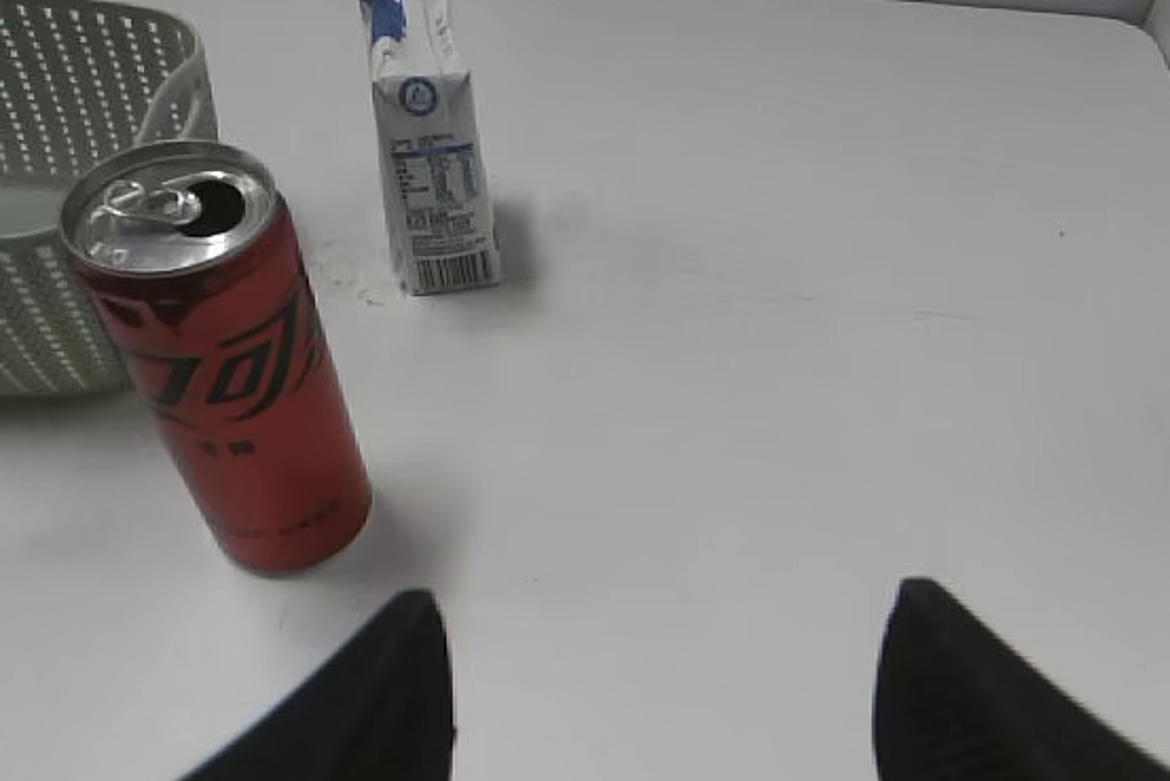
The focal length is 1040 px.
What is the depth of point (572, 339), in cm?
44.5
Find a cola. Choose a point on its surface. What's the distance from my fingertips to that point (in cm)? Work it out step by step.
Where the fingertips would meet: pixel (671, 672), depth ≈ 12.1 cm
Cola: pixel (218, 367), depth ≈ 28.6 cm
Forward = object depth - fingertip depth = 28.6 - 12.1 = 16.5 cm
Right of the fingertips ≈ -12.5 cm
Down from the fingertips ≈ -4.9 cm
Straight-line distance = sqrt(forward^2 + right^2 + down^2) = sqrt(16.5^2 + (-12.5)^2 + (-4.9)^2) = 21.3 cm
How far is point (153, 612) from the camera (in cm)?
35.6
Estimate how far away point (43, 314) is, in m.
0.35
